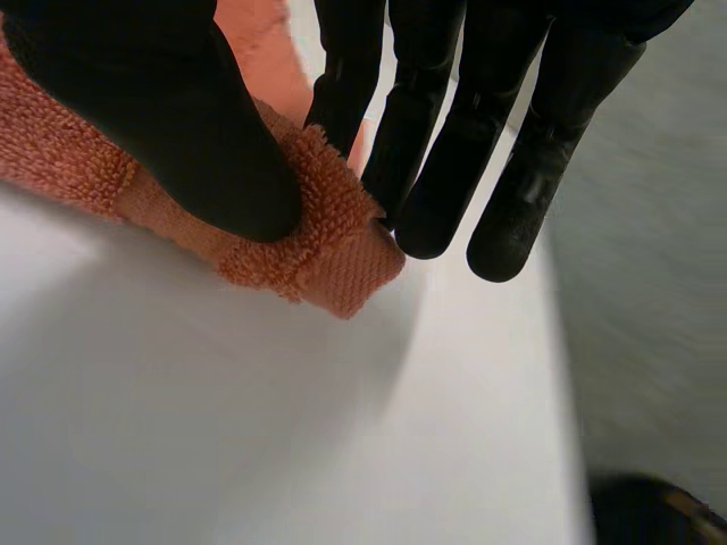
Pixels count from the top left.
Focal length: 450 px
<question>Camera distance of pixel (716, 269)? No need to be exact.</question>
<answer>Approx. 23 inches</answer>
<question>How far back from the lens is pixel (704, 135)? No need to be exact.</question>
<answer>Approx. 21 inches</answer>
<question>Camera distance of pixel (694, 226)? No need to be exact.</question>
<answer>Approx. 23 inches</answer>
